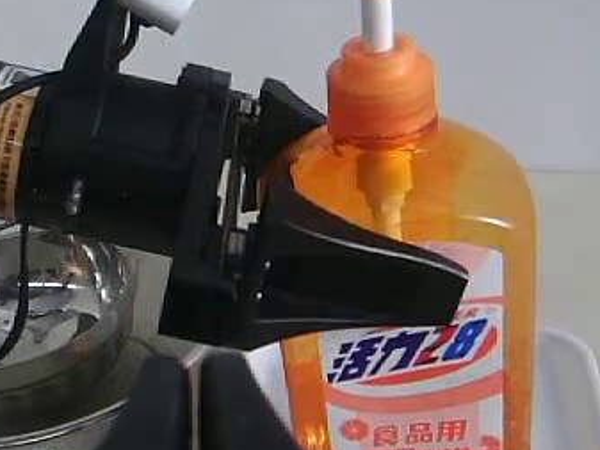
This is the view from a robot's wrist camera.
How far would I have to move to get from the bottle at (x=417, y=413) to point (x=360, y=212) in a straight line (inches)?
3.5 in

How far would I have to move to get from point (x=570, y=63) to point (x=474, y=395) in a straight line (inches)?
15.6 in

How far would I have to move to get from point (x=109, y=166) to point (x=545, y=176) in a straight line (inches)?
19.4 in

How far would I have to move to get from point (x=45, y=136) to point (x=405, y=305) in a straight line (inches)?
4.8 in

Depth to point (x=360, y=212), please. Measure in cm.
27.3 cm

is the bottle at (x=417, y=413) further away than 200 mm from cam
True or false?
true

